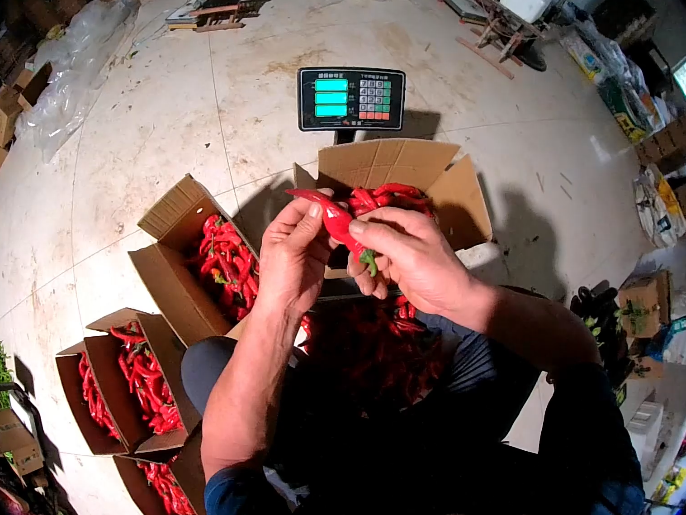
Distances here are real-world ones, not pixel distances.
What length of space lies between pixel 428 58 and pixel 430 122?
395mm

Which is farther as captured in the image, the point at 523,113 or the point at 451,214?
the point at 523,113

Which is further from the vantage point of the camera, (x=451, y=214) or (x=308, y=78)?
(x=451, y=214)

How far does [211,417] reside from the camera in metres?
0.264

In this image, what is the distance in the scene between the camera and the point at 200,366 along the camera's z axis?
1.103 ft

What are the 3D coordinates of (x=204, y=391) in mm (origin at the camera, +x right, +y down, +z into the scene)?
(-199, 193, 328)

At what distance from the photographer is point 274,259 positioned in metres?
0.276

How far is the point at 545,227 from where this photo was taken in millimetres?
854

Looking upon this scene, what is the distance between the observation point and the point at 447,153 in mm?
503

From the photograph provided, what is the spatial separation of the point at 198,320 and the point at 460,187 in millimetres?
610

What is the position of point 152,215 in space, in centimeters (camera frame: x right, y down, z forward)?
(-41.4, -9.0, 49.5)

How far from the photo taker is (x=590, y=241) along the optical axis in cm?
89.8

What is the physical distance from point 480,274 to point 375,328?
0.437 meters

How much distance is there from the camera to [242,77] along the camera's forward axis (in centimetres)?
88.8

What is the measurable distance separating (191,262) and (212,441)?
1.662ft

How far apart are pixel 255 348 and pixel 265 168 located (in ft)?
2.231

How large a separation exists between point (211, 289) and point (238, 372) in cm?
42.1

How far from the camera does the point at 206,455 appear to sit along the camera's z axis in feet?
0.808

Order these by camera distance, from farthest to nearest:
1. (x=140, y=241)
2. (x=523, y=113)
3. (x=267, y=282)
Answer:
(x=523, y=113) → (x=140, y=241) → (x=267, y=282)

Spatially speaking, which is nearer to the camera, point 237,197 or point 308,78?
point 308,78

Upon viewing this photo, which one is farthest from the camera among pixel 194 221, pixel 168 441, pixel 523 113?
pixel 523 113

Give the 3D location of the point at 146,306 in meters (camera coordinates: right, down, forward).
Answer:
(-0.621, 0.155, 0.710)

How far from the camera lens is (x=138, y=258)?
495 mm
